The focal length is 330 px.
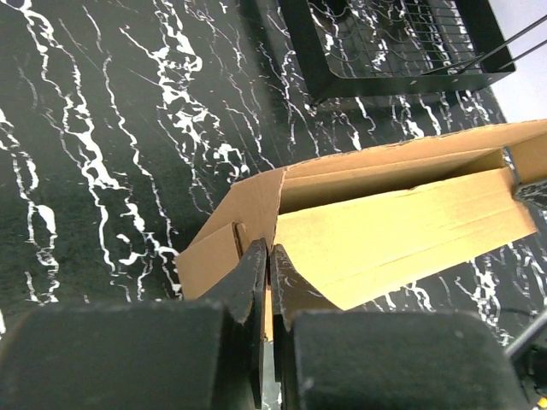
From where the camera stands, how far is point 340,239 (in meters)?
0.20

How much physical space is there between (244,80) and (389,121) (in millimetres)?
229

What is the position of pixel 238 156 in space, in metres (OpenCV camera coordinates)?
(-0.041, -0.058, 0.379)

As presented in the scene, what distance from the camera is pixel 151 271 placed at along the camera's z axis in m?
0.31

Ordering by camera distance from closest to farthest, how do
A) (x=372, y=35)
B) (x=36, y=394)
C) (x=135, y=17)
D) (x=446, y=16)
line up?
(x=36, y=394), (x=135, y=17), (x=372, y=35), (x=446, y=16)

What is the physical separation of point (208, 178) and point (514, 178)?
0.939ft

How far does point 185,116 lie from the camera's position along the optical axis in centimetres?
36.4

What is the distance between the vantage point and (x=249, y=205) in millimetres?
158

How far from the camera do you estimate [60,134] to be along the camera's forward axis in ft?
1.01

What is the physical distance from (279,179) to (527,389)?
22.08 inches

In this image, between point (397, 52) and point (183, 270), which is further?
point (397, 52)

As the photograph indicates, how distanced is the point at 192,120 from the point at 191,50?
0.290 feet

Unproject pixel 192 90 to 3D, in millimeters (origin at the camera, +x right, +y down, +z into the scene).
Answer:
(-93, -132, 374)

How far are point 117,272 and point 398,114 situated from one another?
443mm

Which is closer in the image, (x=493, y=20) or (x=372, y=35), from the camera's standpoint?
(x=372, y=35)

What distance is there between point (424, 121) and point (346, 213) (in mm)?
408

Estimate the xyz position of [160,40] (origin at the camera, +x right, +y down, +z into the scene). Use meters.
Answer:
(-0.129, -0.189, 0.373)

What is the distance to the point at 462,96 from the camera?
1.957 feet

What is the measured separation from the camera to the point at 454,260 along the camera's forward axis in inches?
9.21

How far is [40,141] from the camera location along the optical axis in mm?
299

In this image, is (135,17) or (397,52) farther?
(397,52)

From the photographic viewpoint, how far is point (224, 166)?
1.212 ft

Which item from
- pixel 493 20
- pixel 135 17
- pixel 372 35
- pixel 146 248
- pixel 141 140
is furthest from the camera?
pixel 493 20
